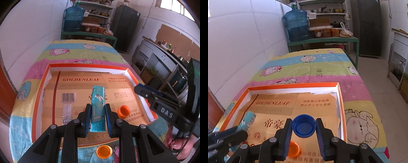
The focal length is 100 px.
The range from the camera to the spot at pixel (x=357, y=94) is 24.2 centimeters.
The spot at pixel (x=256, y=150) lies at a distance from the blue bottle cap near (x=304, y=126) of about 6.8 centimeters.
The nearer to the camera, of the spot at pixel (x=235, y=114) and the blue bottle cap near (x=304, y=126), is the blue bottle cap near (x=304, y=126).
